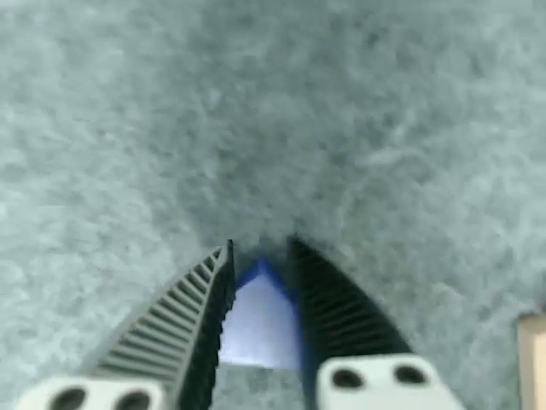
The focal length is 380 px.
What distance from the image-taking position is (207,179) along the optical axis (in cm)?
11.2

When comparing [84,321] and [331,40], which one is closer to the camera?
[331,40]

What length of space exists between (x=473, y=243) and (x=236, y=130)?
8.1cm

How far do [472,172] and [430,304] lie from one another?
0.046m

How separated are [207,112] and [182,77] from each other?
1.1cm

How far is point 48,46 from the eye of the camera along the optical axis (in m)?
0.099

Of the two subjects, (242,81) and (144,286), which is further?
(144,286)

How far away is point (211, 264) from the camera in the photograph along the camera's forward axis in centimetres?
11.5

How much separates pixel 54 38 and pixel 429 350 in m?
0.149

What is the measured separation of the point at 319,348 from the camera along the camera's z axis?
8.4cm

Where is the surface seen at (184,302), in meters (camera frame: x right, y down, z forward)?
(-0.022, 0.024, 0.098)

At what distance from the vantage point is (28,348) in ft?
0.439

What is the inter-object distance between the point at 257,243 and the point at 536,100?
0.088 m

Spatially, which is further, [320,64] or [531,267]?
[531,267]

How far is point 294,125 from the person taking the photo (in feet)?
0.350

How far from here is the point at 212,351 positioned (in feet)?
0.325

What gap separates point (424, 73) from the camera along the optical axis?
10.2 centimetres

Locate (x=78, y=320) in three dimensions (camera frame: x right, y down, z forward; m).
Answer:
(-0.065, 0.038, 0.130)

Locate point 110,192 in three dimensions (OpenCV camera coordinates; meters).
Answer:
(-0.047, -0.004, 0.113)

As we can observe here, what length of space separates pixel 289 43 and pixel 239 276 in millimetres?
70

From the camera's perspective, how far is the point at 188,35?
0.098 metres
